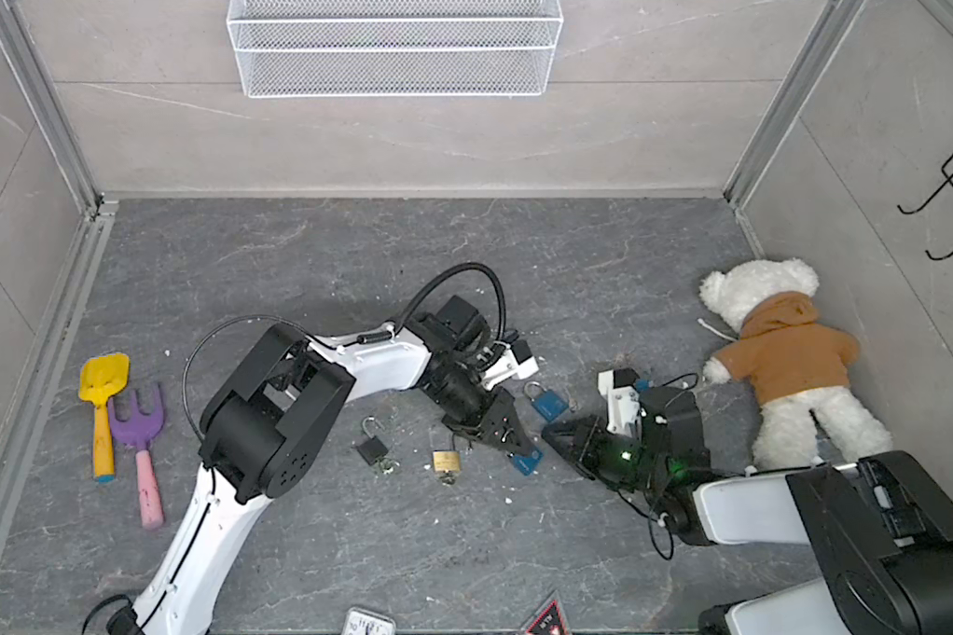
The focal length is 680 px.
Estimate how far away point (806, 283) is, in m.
1.007
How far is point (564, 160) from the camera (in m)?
1.216
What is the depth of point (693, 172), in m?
1.248
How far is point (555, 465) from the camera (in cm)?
91.3
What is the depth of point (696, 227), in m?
1.190
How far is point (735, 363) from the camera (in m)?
0.968
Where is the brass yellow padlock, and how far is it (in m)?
(445, 461), 0.911 m
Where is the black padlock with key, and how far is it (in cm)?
(374, 451), 91.7 cm
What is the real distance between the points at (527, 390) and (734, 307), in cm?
33.6
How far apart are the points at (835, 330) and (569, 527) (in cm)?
49.8
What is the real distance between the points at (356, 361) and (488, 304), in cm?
48.7
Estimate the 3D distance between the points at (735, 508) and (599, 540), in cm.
26.2
